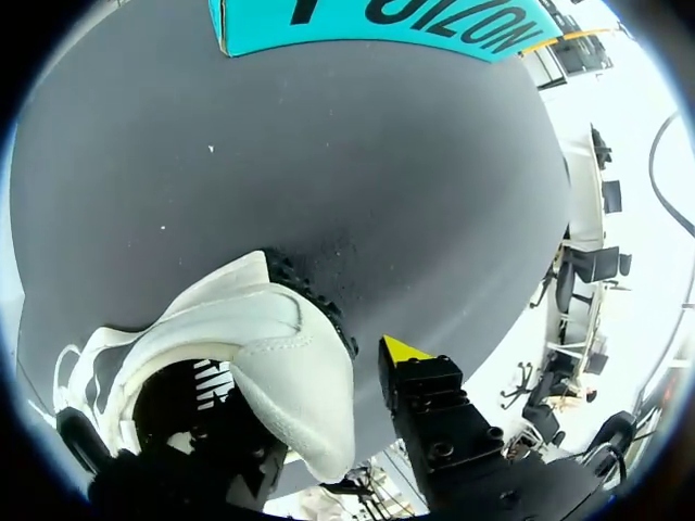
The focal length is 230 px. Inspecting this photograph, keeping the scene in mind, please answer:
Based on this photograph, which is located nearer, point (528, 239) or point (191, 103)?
point (191, 103)

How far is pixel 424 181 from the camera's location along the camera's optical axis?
18.4 cm

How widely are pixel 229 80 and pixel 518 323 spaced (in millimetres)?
2406

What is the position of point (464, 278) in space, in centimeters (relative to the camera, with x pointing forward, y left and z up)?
(21.5, -11.8, -2.3)

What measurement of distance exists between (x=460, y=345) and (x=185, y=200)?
29.5 centimetres

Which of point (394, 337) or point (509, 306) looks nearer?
point (394, 337)

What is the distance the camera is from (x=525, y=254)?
0.886 ft

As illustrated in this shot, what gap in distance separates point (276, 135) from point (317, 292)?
114mm

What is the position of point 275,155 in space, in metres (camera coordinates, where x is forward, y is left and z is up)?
(0.138, 0.049, 0.067)

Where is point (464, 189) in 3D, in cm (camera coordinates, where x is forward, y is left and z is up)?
(20.4, -11.5, 6.7)

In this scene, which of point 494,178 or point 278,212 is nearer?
point 278,212

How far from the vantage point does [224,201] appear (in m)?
0.130

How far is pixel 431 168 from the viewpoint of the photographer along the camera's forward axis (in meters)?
0.186

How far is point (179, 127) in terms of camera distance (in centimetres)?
10.9

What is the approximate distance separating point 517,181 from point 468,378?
0.281 metres

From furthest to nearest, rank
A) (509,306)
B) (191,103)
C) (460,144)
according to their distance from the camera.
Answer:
1. (509,306)
2. (460,144)
3. (191,103)

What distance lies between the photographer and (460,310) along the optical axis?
0.720 ft

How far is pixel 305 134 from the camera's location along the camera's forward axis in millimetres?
144

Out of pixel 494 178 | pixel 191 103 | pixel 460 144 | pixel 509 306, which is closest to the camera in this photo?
pixel 191 103

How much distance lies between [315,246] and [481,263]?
18.3 cm

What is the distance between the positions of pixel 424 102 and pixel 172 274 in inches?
10.04

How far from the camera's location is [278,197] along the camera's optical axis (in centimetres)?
14.3

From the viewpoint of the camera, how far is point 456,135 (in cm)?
19.6
